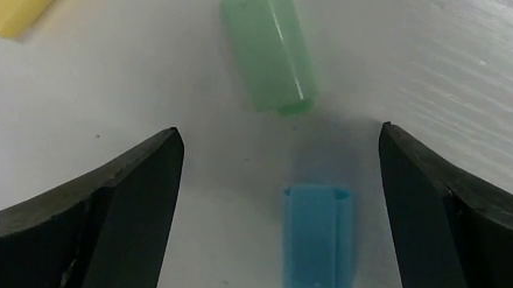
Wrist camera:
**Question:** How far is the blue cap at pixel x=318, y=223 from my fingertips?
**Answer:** 3cm

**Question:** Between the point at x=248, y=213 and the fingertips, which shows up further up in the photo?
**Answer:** the fingertips

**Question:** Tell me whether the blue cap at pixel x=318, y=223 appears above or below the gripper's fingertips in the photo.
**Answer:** below

